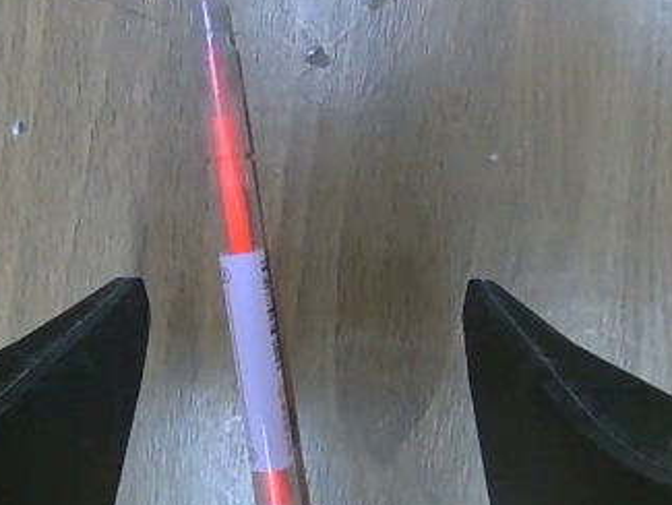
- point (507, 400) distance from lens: 0.113 m.
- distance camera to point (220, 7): 0.172 m.
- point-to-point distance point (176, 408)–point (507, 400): 0.097 m.
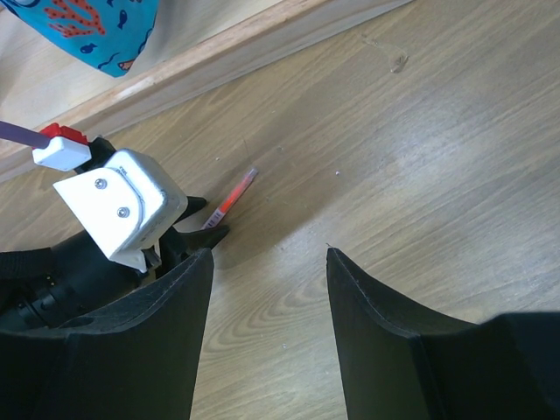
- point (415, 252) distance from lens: 0.282 m.
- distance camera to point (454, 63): 0.269 m.
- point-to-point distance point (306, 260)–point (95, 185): 0.195 m.
